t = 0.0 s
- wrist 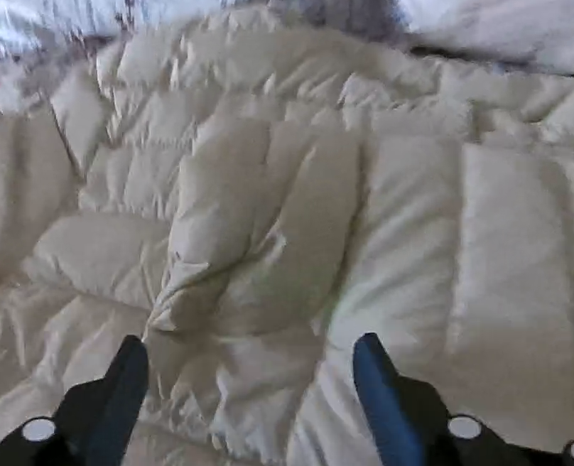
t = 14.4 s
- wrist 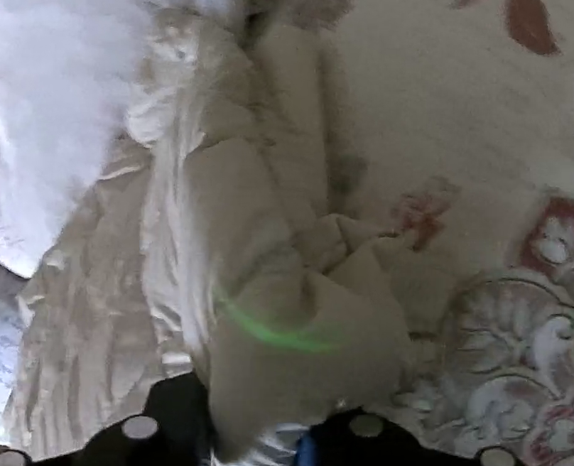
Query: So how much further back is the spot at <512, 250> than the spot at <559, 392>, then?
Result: 2.4 centimetres
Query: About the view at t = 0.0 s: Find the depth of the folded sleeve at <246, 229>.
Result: 14.9 centimetres
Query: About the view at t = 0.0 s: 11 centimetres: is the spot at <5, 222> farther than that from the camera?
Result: yes
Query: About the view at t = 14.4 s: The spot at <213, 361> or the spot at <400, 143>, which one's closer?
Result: the spot at <213, 361>
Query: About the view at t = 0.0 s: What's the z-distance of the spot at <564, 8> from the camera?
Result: 18.5 centimetres
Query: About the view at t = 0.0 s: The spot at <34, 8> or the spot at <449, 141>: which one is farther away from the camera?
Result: the spot at <34, 8>
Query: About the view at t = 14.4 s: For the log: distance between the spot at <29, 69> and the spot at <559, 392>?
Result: 36.0 centimetres
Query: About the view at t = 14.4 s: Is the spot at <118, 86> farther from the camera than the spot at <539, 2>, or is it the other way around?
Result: the spot at <118, 86>
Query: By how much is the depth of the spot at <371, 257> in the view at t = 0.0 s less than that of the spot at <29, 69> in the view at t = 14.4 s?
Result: 11.2 centimetres
